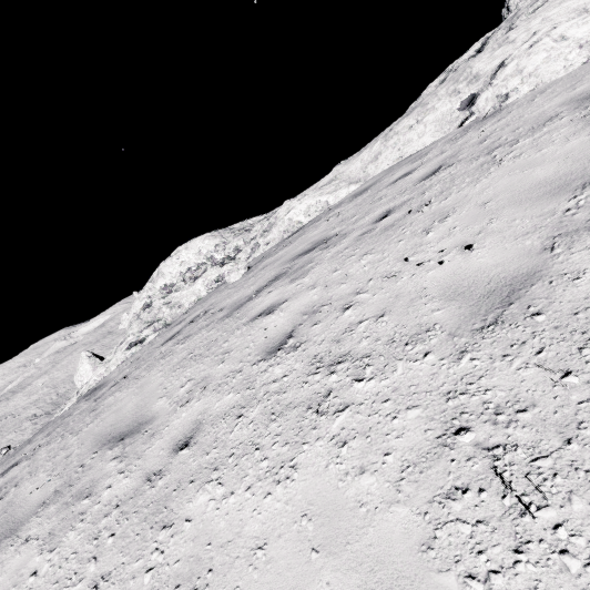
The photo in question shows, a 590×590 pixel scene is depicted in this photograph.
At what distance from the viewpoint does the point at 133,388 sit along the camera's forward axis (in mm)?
5573

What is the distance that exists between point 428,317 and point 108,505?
137 inches

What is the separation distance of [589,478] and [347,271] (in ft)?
10.5

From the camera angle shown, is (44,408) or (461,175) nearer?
(461,175)

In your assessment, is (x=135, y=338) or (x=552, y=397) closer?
(x=552, y=397)

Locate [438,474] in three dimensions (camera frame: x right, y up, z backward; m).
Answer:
(0.77, -0.96, -1.93)

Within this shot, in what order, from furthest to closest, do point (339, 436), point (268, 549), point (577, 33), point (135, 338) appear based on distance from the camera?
point (135, 338)
point (577, 33)
point (339, 436)
point (268, 549)

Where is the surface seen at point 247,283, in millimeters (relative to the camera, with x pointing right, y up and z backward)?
(-976, 235, -7214)

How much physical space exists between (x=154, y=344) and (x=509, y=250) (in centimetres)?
710

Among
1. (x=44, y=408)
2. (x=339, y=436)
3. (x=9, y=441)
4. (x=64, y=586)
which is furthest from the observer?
(x=44, y=408)

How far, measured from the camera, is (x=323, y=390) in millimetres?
2966

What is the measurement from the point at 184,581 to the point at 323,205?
8.73 meters

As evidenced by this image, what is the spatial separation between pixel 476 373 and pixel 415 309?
3.05ft

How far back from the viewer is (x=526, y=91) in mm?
6925

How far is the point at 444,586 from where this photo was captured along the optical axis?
1.54 meters

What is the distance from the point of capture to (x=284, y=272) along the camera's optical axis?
6203 millimetres

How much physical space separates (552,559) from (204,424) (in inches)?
114

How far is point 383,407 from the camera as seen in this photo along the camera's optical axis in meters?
2.49

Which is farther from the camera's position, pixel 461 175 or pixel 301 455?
pixel 461 175

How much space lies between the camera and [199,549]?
235 centimetres

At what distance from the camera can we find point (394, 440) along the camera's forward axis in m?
2.23

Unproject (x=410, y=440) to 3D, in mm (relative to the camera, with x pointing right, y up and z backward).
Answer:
(699, -886, -2172)

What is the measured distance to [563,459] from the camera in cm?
168
